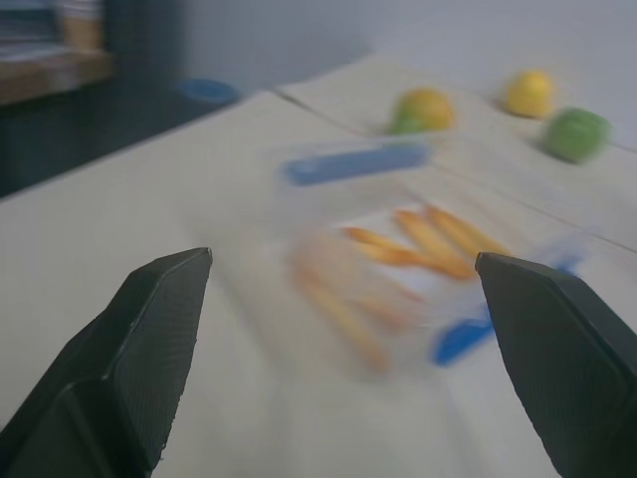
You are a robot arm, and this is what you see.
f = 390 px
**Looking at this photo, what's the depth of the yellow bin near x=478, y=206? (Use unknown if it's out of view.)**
unknown

**Distance from the surface at x=589, y=319 to the surface at x=520, y=119?**
approx 53 cm

**Determine whether the surface at x=376, y=350 is positioned at a distance of less than 10 cm from the camera. Write 1 for yes and 0 for no.**
0

**At which pixel can you see any container, and how far away, in centimeters? (Use unknown if it's out of view.)**
x=398, y=270, 23 cm

